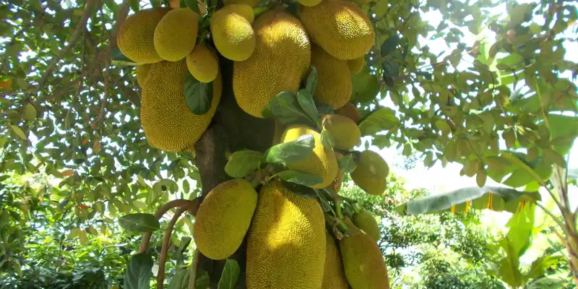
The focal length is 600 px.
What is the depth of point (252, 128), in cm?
208.0
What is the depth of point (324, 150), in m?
1.873
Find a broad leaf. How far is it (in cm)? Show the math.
Location: (139, 222)
Edges: (118, 221), (160, 224)
Apparent size = √((160 - 118)² + (224 - 221)²) = 42 px
Physical size ≈ 13.6 cm
Depth = focal length · physical size / apparent size = 600 · 13.6 / 42 = 194.3 cm
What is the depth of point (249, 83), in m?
1.927
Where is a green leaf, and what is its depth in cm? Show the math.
Location: (286, 110)
Edges: (268, 102), (316, 123)
Apparent size = √((316 - 268)² + (123 - 102)²) = 52 px
Physical size ≈ 16.5 cm
Depth = focal length · physical size / apparent size = 600 · 16.5 / 52 = 190.4 cm
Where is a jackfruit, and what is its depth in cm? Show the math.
Location: (272, 61)
Edges: (247, 112), (293, 16)
Apparent size = √((293 - 247)² + (112 - 16)²) = 106 px
Physical size ≈ 34.9 cm
Depth = focal length · physical size / apparent size = 600 · 34.9 / 106 = 197.5 cm
